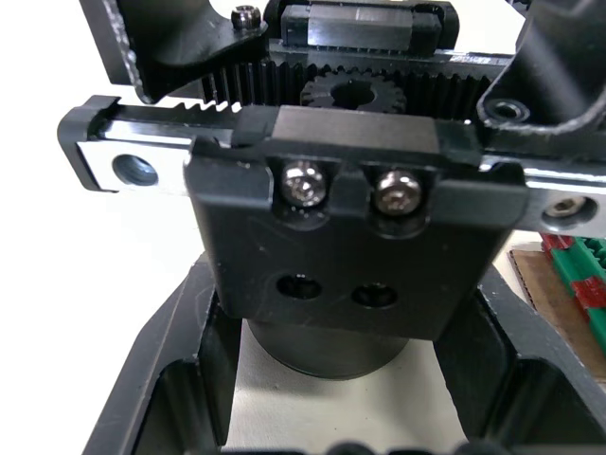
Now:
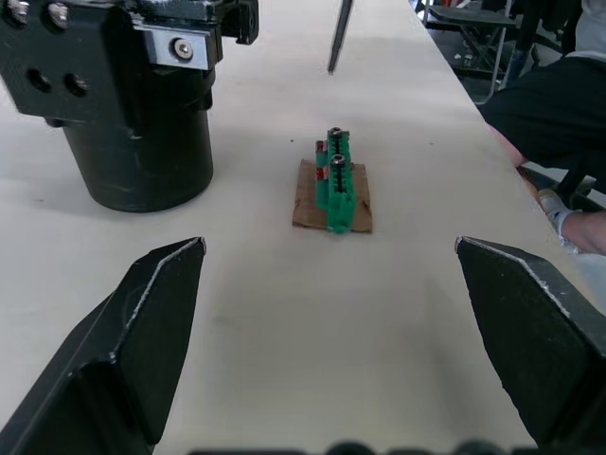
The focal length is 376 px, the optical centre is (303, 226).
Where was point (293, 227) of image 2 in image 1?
hidden
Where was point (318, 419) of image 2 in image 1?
out of view
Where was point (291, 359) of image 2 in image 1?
out of view
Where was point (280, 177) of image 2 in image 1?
hidden
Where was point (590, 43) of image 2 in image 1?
out of view
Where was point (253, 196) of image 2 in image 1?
hidden
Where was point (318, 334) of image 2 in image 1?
out of view
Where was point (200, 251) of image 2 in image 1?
on the gripper
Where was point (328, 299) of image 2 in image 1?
out of view
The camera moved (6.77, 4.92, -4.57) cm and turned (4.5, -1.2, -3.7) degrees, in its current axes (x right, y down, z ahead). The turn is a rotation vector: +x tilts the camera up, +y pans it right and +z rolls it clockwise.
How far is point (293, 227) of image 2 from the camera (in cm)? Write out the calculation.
Match in image 1: hidden, so can't triangulate
Depth by eye: about 13.5 cm
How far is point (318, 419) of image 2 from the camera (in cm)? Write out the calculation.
Match in image 1: out of view, so can't triangulate
Depth by eye: about 8.7 cm
